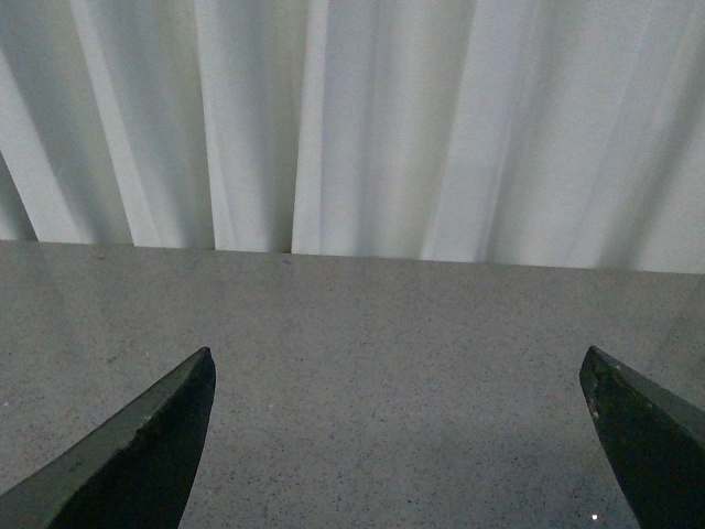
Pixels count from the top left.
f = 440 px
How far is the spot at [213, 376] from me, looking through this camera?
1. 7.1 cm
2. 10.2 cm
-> 2
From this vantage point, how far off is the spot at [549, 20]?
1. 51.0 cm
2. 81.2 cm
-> 1
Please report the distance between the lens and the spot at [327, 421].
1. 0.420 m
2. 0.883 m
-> 1
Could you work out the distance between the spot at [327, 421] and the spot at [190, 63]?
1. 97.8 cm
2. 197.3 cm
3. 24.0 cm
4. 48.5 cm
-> 4
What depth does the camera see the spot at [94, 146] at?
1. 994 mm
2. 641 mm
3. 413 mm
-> 2
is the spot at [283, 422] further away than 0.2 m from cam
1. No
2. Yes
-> 2
